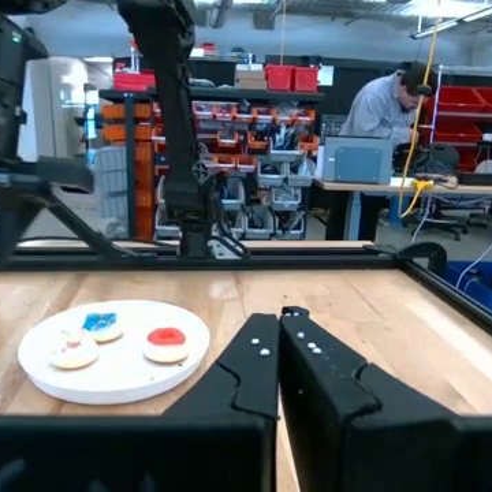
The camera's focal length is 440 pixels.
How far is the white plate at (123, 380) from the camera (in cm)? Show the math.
Physical size ≈ 18.3 cm
Opposite edges: (18, 352), (205, 352)
Size in the image = 205 - 18 = 187 px
Depth = focal length · physical size / size in the image = 440 · 18.3 / 187 = 43.1 cm
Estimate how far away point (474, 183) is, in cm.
237.5
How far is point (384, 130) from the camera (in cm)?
246.5
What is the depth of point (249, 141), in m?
2.432
